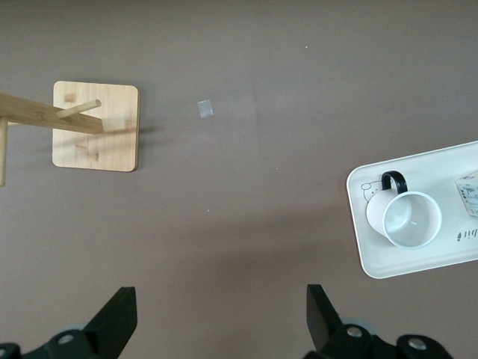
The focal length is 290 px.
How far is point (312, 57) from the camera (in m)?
0.528
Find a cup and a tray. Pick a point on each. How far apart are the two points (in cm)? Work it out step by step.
Cup: pixel (403, 217), depth ≈ 54.1 cm
Tray: pixel (361, 247), depth ≈ 54.6 cm
Offset in the image plane ≈ 9.7 cm
Depth offset = 54.6 − 54.1 = 0.5 cm
Total distance = √(offset in the image plane² + depth offset²) = √(9.7² + 0.5²) = 9.7 cm
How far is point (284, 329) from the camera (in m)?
0.567
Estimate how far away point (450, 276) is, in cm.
54.8
